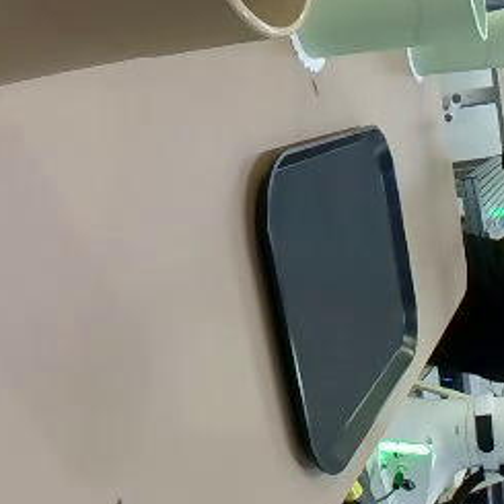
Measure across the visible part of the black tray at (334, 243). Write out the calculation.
Real span ~ 26.6 cm
Opposite edges: (316, 140), (365, 437)
Span in the image = sqrt((365 - 316)**2 + (437 - 140)**2) = 301 px
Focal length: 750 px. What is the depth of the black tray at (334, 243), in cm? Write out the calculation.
Distance from the camera = focal length * real span / span in the image = 750 * 26.6 / 301 = 66.3 cm
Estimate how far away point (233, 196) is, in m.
0.504
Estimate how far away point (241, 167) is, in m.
0.521
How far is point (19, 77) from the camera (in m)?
0.233
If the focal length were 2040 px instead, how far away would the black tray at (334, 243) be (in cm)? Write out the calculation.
Distance from the camera = focal length * real span / span in the image = 2040 * 26.6 / 301 = 180.3 cm
